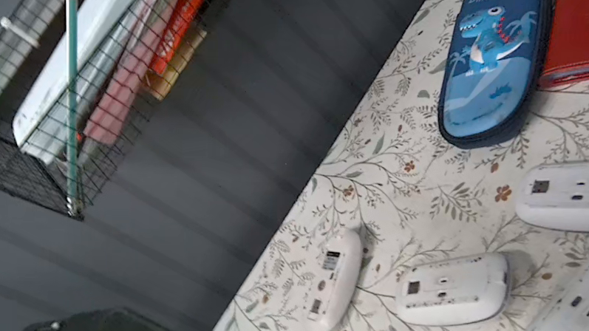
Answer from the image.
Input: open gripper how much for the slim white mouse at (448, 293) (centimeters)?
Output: I'd put it at 5.1 cm.
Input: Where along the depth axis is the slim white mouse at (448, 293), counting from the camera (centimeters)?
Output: It's 42.3 cm away.
